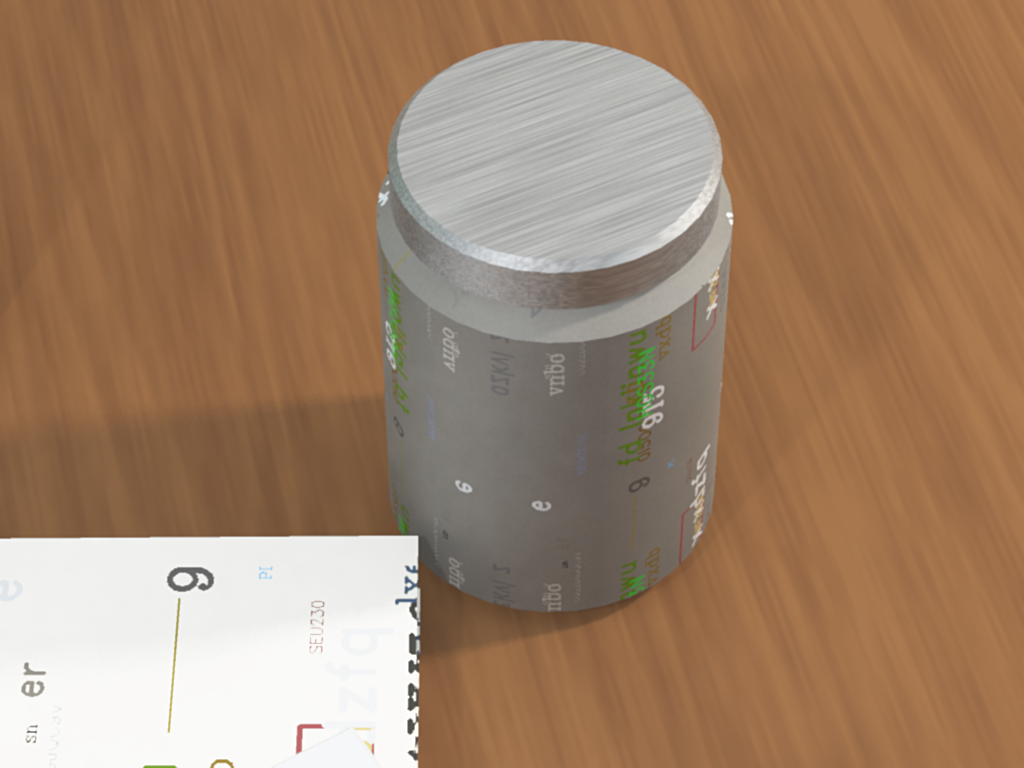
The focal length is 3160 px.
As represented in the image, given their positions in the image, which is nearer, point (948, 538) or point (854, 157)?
point (948, 538)

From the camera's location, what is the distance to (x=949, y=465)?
77.6cm

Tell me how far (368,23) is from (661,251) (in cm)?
24.4

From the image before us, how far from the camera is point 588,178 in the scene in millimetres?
674

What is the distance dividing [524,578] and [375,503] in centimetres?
5.5

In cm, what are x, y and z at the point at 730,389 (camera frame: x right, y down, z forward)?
(5.5, 0.1, 79.3)

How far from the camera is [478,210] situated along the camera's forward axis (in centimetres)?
66.8

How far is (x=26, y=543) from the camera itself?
2.405 feet

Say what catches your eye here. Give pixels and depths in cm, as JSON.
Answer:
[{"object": "jar", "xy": [553, 322], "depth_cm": 66.9}]

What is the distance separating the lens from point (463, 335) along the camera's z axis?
67.5 centimetres

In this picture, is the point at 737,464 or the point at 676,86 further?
the point at 737,464

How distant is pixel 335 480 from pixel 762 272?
129 mm

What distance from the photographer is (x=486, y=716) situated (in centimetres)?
72.5

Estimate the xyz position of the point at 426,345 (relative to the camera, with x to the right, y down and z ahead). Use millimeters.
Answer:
(-19, -8, 687)

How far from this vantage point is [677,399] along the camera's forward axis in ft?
2.294

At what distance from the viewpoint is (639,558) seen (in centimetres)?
73.2

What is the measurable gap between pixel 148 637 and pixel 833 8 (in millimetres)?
295

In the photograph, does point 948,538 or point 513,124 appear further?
point 948,538
